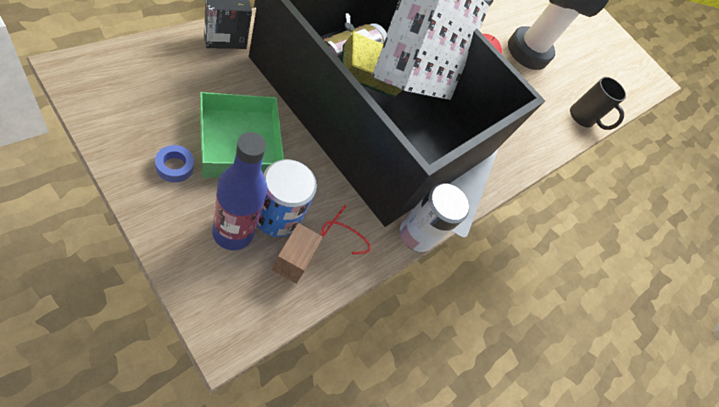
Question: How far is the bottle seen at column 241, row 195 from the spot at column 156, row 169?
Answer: I'd say 21.7 centimetres.

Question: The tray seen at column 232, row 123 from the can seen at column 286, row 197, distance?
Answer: ~22.8 centimetres

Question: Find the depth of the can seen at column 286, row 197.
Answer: Somewhere near 62.7 centimetres.

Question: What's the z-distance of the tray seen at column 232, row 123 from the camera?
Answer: 78.2 centimetres.

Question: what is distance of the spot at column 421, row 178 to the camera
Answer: Around 65.6 centimetres.

